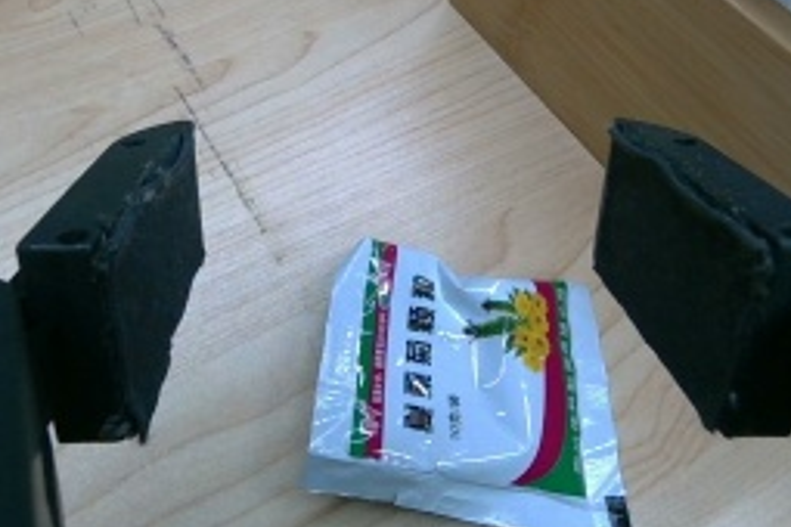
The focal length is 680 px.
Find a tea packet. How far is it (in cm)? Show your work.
Position in the image: (457, 379)
Endpoints: (321, 360), (613, 419)
Size in the image = √((613 - 321)² + (419 - 360)²) = 298 px
Actual size ≈ 7.8 cm
Distance = focal length × actual size / size in the image = 680 × 7.8 / 298 = 17.8 cm
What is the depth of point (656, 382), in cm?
18.8
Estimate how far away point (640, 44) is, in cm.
19.6
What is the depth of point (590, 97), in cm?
22.1
